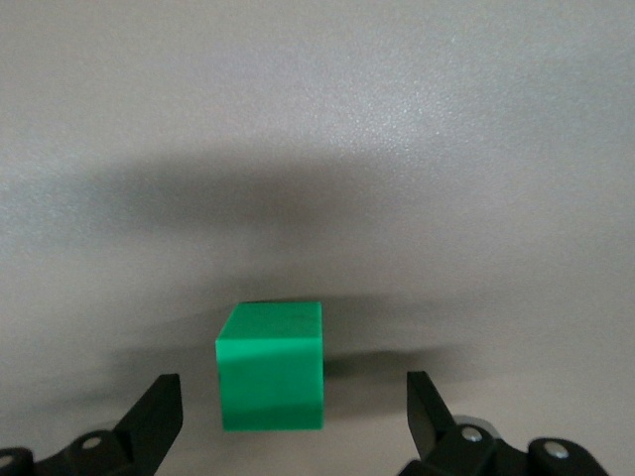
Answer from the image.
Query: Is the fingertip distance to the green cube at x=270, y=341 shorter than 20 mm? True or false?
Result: false
